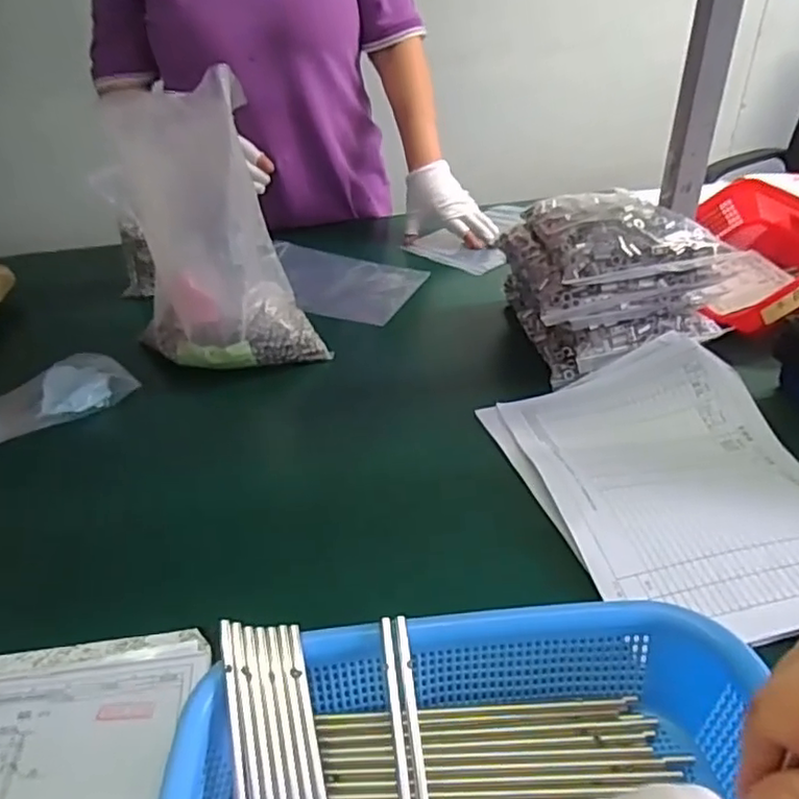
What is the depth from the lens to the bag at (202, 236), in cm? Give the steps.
Edges: (154, 91), (239, 369)
Real size parallel to the image plane ≈ 31.7 cm
Size in the image = √((239 − 154)² + (369 − 91)²) = 291 px
Focal length ≈ 650 px
Distance from the camera = focal length × real size ÷ size in the image = 650 × 31.7 ÷ 291 = 70.8 cm
